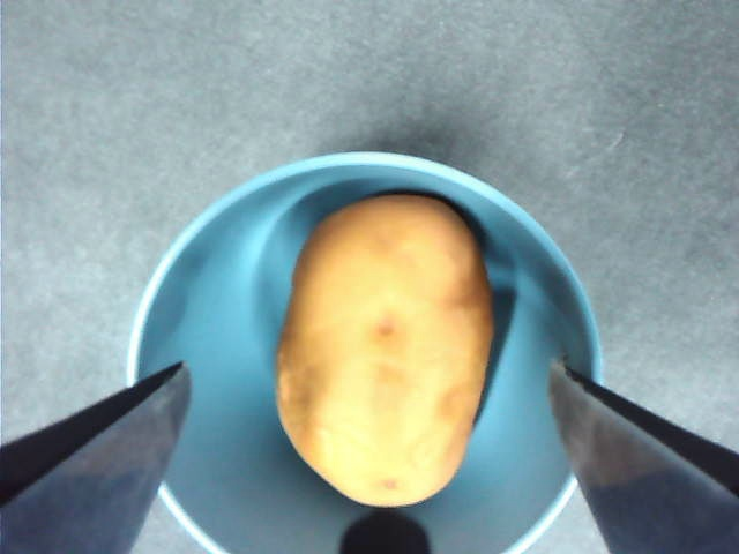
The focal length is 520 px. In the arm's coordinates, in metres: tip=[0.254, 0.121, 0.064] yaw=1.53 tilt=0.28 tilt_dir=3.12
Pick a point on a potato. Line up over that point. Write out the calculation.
Potato: at (383, 346)
Going straight down, the gripper lands at: (378, 375)
Offset right in the picture ~ 0.002 m
Offset up in the picture ~ 0.009 m
Picture right, in the arm's axes = (cos(yaw), sin(yaw)) = (cos(1.53), sin(1.53)) = (0.041, 0.999)
Picture up, in the arm's axes = (-sin(yaw), cos(yaw)) = (-0.999, 0.041)
Move = offset right * picture right + offset up * picture up = 0.002 * (0.041, 0.999) + 0.009 * (-0.999, 0.041) = (-0.009, 0.002) m
Target = tip + move = (0.254, 0.121) + (-0.009, 0.002) = (0.245, 0.123) m
Length of the move = sqrt((-0.009)**2 + 0.002**2) = 0.009 m
Lined up already (within 0.02 m)? 0.009 < 0.02, so yes
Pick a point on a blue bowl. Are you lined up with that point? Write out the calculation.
Blue bowl: at (218, 289)
Going straight down, the gripper lands at: (378, 375)
Offset right in the picture ~ -0.047 m
Offset up in the picture ~ 0.019 m
Picture right, in the arm's axes = (cos(yaw), sin(yaw)) = (cos(1.53), sin(1.53)) = (0.041, 0.999)
Picture up, in the arm's axes = (-sin(yaw), cos(yaw)) = (-0.999, 0.041)
Move = offset right * picture right + offset up * picture up = -0.047 * (0.041, 0.999) + 0.019 * (-0.999, 0.041) = (-0.021, -0.046) m
Target = tip + move = (0.254, 0.121) + (-0.021, -0.046) = (0.233, 0.075) m
Length of the move = sqrt((-0.021)**2 + (-0.046)**2) = 0.051 m
Lined up (within 0.02 m)? 0.051 >= 0.02, so no
